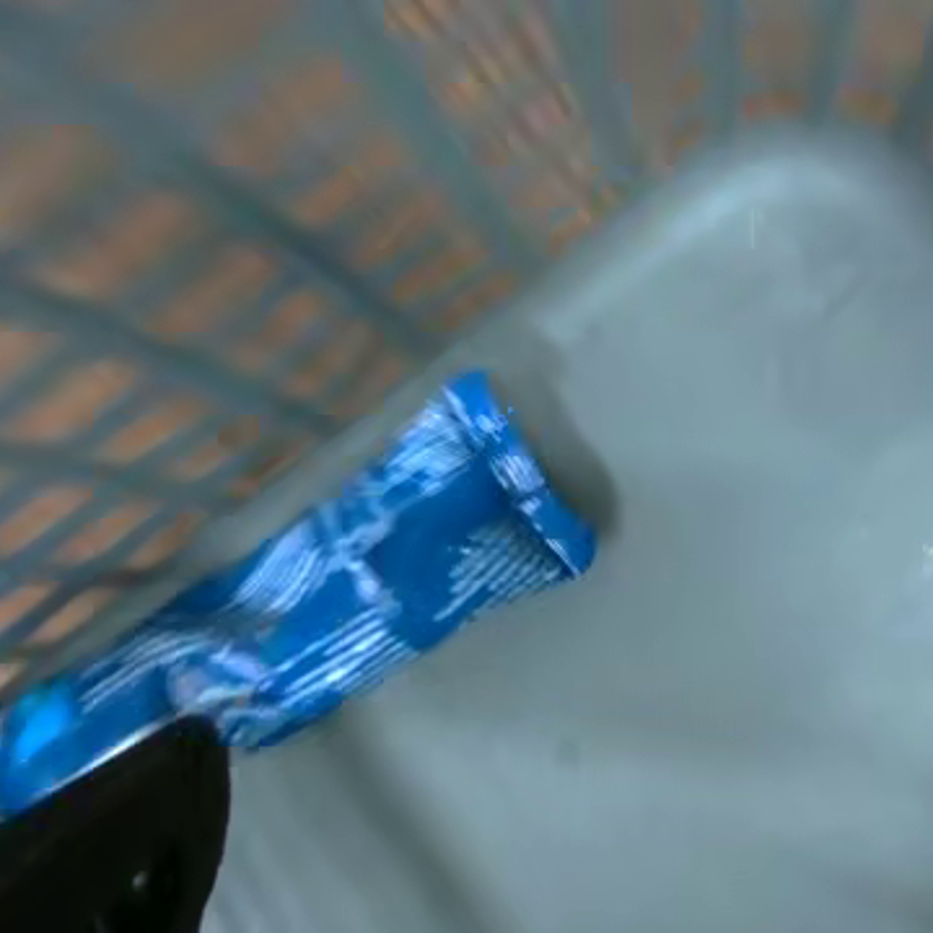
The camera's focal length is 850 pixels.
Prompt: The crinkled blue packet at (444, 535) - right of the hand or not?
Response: no

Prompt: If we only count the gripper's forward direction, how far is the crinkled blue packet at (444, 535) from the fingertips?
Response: about 119 mm

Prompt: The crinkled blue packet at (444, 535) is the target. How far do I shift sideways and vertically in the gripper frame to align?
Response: left: 39 mm / down: 39 mm

